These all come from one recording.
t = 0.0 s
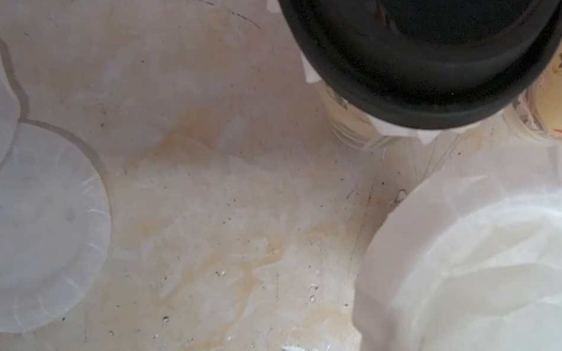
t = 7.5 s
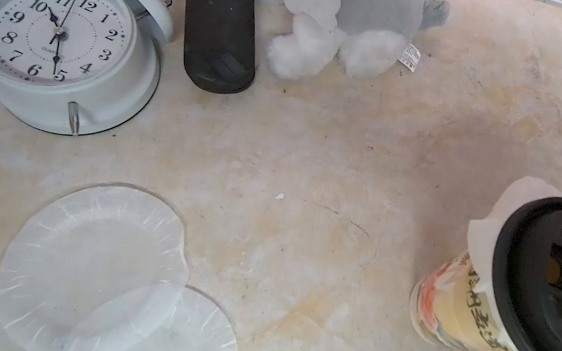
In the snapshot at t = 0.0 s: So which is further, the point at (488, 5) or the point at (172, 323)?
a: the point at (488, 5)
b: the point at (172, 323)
b
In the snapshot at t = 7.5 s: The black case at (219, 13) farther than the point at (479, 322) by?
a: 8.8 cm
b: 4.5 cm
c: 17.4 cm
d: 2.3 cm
c
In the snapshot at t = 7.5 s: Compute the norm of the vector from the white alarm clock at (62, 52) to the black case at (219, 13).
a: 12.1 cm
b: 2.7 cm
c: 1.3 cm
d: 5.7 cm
a
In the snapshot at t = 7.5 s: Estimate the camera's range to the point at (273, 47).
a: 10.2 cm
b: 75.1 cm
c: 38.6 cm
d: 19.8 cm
c
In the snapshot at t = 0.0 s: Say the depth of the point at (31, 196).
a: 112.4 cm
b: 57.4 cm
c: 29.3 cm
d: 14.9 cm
c
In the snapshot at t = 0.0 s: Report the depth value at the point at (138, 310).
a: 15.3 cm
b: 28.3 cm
b
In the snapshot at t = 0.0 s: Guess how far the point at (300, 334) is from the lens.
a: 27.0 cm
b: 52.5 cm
a
